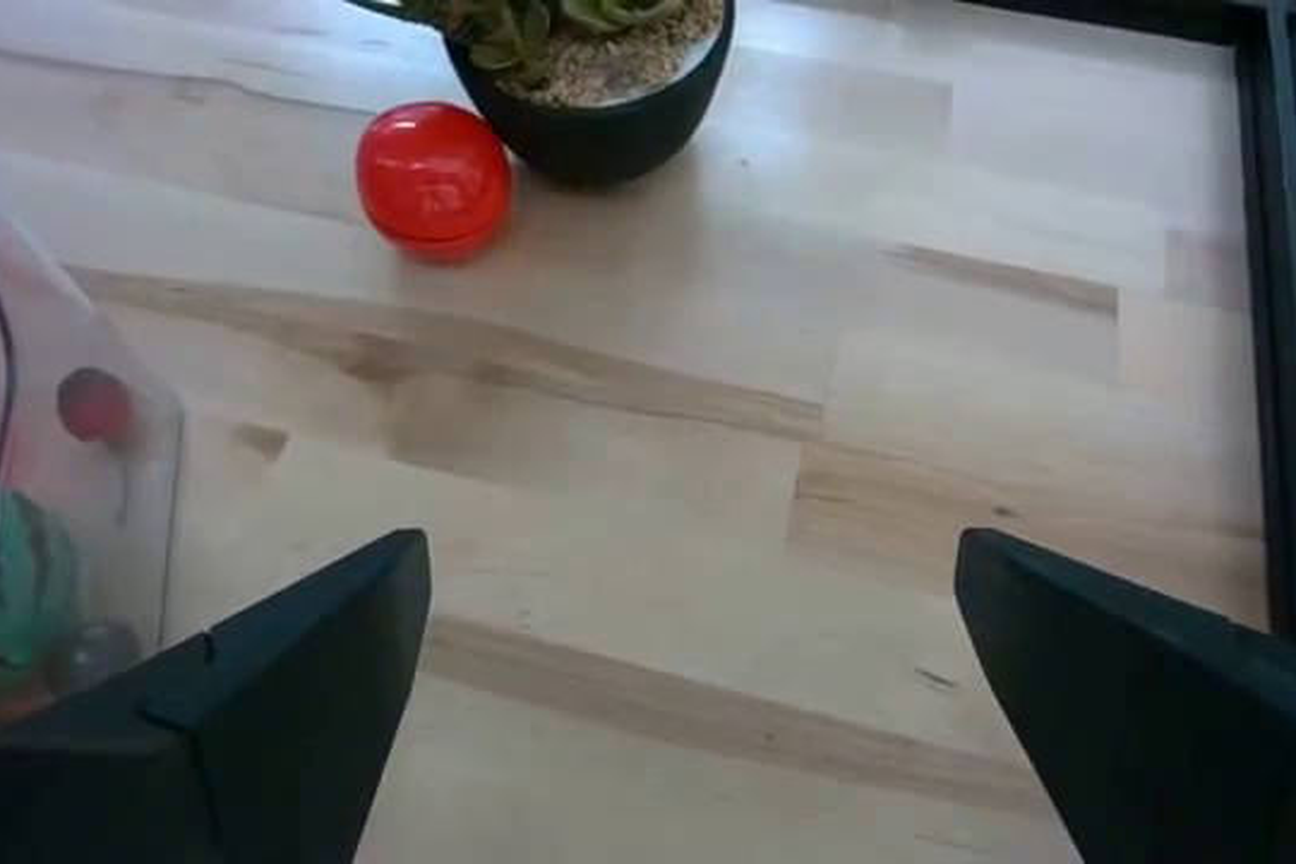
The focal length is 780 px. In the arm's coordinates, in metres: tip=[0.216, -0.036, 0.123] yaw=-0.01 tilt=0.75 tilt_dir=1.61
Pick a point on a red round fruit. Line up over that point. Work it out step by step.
Red round fruit: pixel (435, 171)
Where the gripper would land: (697, 667)
Gap right in the picture ≈ -0.087 m
Gap up in the picture ≈ 0.158 m
Picture right, in the arm's axes = (cos(yaw), sin(yaw)) = (cos(-0.01), sin(-0.01)) = (1.000, -0.010)
Picture up, in the arm's axes = (-sin(yaw), cos(yaw)) = (0.010, 1.000)
Move = gap right × picture right + gap up × picture up = -0.087 × (1.000, -0.010) + 0.158 × (0.010, 1.000) = (-0.085, 0.159) m
Target = tip + move = (0.216, -0.036) + (-0.085, 0.159) = (0.131, 0.123) m
Length of the move = √((-0.085)² + 0.159²) = 0.180 m
Lined up before moving (within 0.02 m)? 0.180 ≥ 0.02, so no
